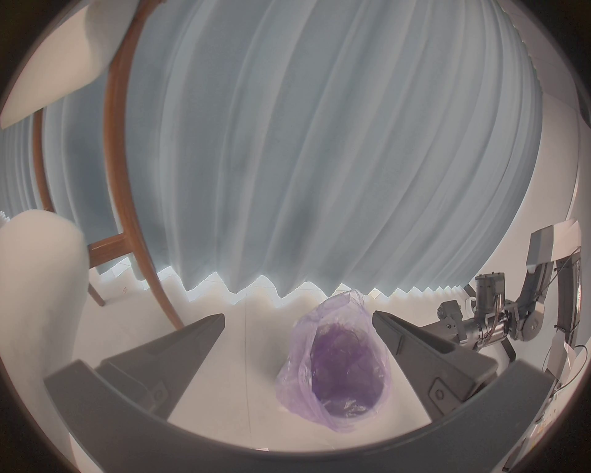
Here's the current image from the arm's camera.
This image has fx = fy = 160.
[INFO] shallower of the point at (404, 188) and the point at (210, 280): The point at (404, 188)
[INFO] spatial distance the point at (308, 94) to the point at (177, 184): 13.9 inches
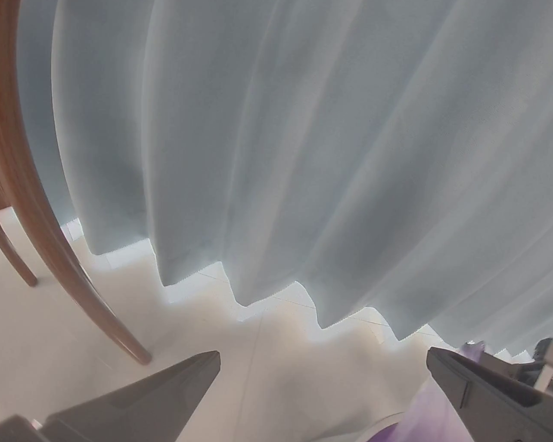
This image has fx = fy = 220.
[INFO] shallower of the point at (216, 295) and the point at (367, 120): The point at (367, 120)
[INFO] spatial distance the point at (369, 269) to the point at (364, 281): 0.9 inches
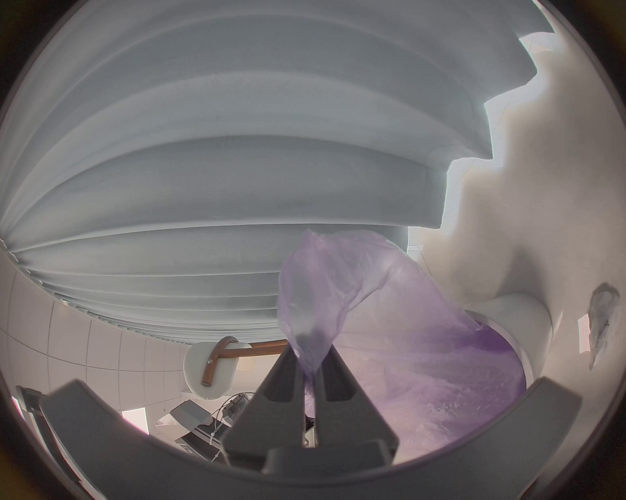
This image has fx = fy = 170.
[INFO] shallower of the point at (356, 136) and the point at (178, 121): The point at (178, 121)
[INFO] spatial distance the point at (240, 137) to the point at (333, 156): 6.3 inches
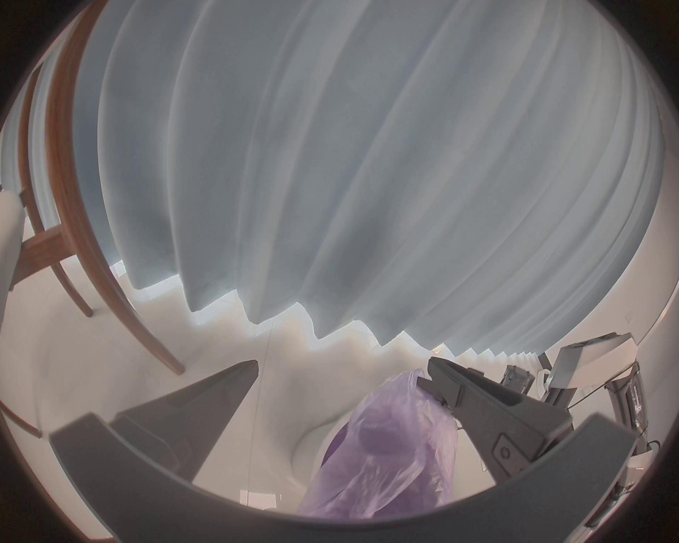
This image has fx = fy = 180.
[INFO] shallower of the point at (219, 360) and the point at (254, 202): The point at (254, 202)
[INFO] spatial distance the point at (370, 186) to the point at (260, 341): 18.1 inches
